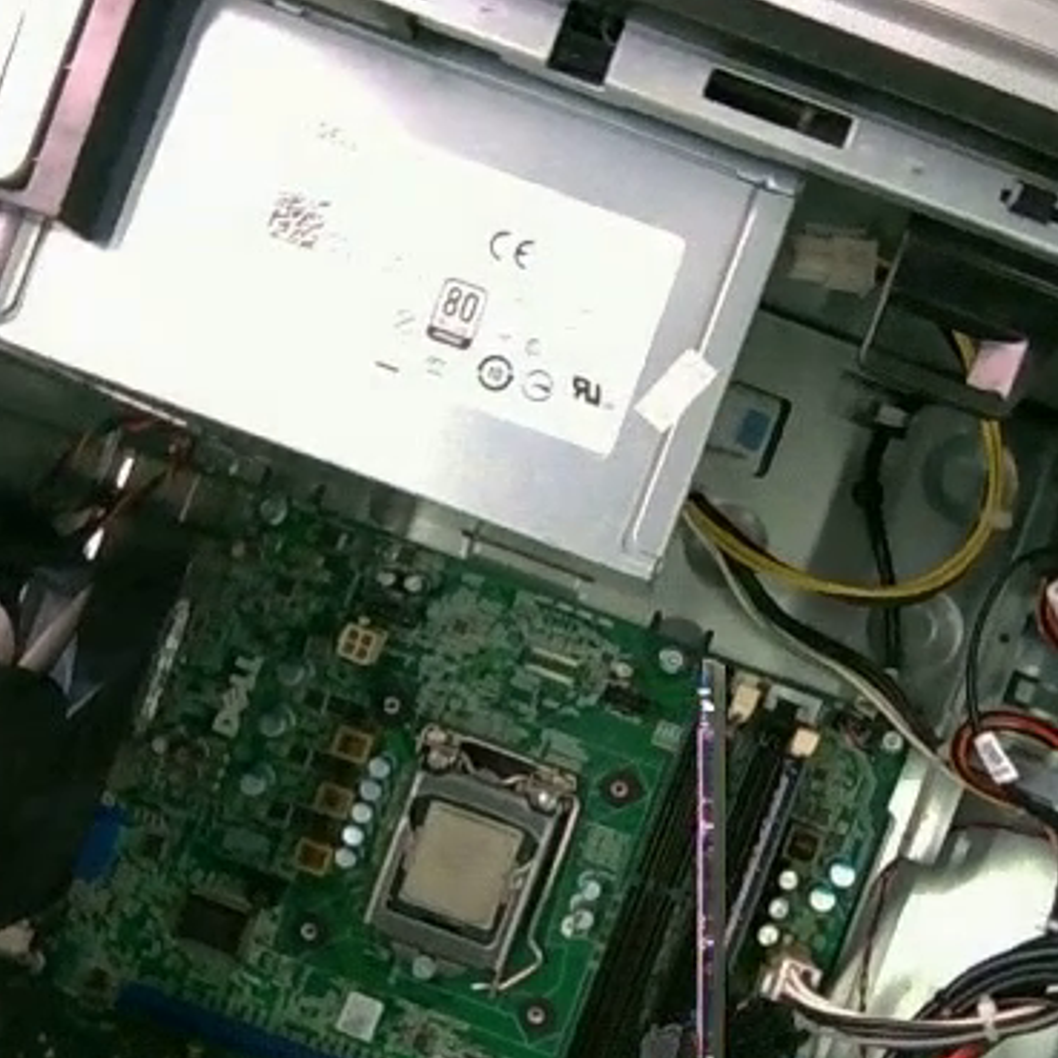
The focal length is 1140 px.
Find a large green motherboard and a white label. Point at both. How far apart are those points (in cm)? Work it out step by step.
Large green motherboard: pixel (374, 907), depth ~ 34.7 cm
White label: pixel (503, 296), depth ~ 20.9 cm
Offset across the image ~ 15.6 cm
Depth offset = 34.7 - 20.9 = 13.8 cm
Straight-line distance = sqrt(offset across the image**2 + depth offset**2) = sqrt(15.6**2 + 13.8**2) = 20.8 cm
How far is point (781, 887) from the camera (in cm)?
34.3
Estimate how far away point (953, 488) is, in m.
0.361
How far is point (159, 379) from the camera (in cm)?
21.0
